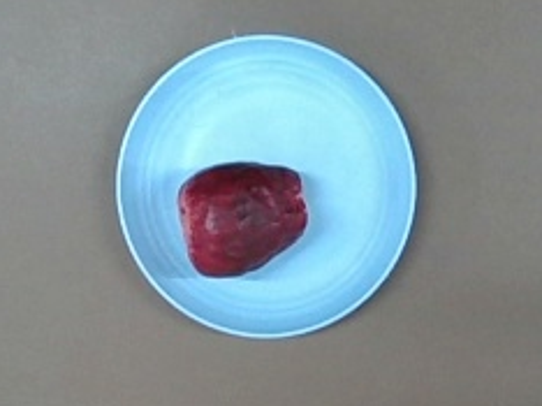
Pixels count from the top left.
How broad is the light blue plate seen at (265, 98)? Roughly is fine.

About 197mm.

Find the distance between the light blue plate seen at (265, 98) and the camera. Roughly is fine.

About 599mm.

